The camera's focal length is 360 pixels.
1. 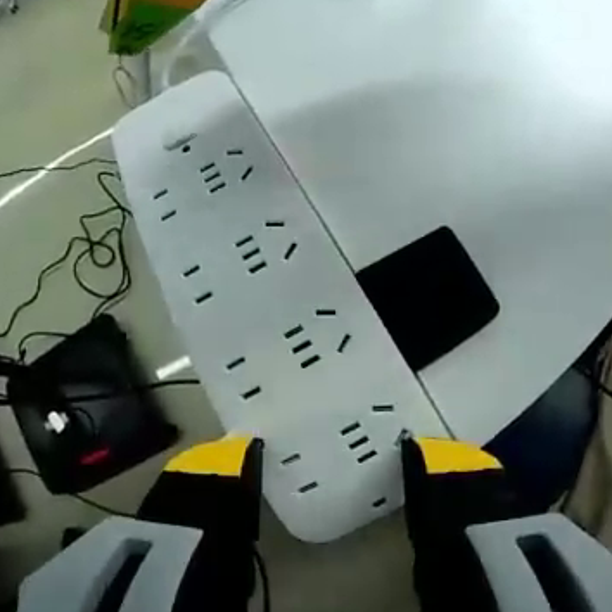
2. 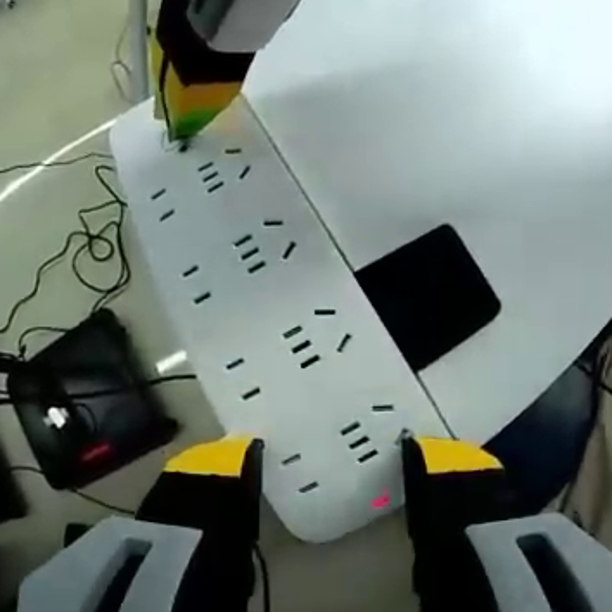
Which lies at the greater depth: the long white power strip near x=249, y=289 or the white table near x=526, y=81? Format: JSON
{"estimate": "white table"}
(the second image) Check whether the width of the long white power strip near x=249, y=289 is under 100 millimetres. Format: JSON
{"estimate": true}
